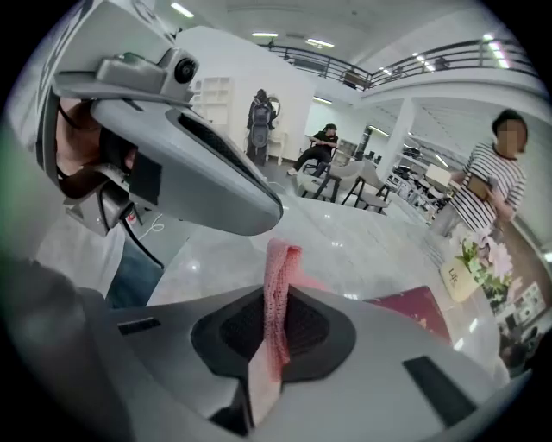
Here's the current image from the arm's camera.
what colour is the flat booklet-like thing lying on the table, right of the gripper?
Dark red

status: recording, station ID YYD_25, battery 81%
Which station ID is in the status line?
YYD_25

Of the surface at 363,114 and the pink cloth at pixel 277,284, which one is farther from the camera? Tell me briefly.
My answer is the surface at 363,114.

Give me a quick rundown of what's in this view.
A fisheye view over a grey gripper with a strip of cloth at its jaws, above a glossy table with flowers on the right. Another grey device with a small camera on top is at upper left. Behind is an open office-like room with one person seated and another standing in a striped top.

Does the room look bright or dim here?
Bright, ceiling lights on

